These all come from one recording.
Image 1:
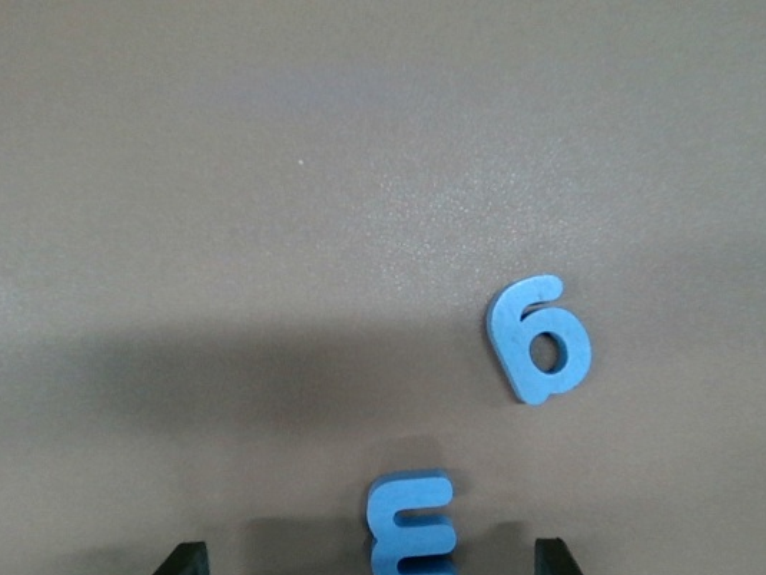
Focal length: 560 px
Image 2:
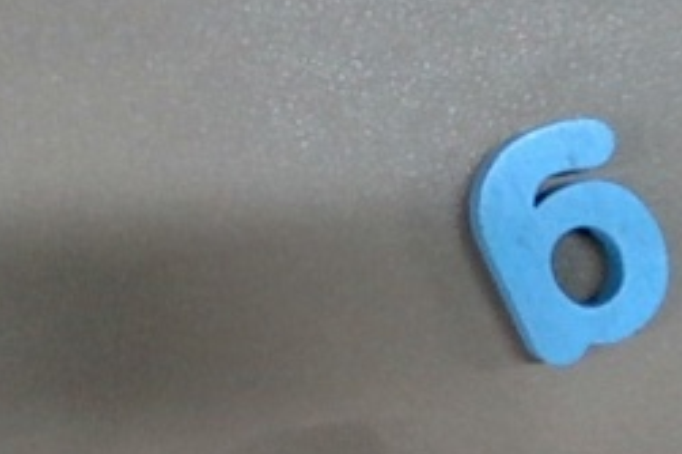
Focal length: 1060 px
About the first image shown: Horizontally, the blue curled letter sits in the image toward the right.
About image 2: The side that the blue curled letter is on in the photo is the right.
